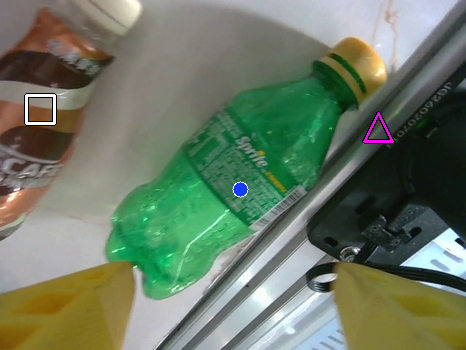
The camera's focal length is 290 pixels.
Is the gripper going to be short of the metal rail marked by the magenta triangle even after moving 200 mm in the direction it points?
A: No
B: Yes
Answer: A
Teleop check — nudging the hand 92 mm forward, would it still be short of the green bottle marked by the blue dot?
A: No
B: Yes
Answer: A
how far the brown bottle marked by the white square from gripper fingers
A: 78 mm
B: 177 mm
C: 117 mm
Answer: C
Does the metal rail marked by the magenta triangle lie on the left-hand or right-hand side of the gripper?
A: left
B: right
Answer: B
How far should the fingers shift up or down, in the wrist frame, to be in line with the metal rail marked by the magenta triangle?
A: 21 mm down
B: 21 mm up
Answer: B
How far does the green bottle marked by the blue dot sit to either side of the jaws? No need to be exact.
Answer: 2 mm right
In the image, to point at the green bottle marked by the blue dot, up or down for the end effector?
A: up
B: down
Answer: A
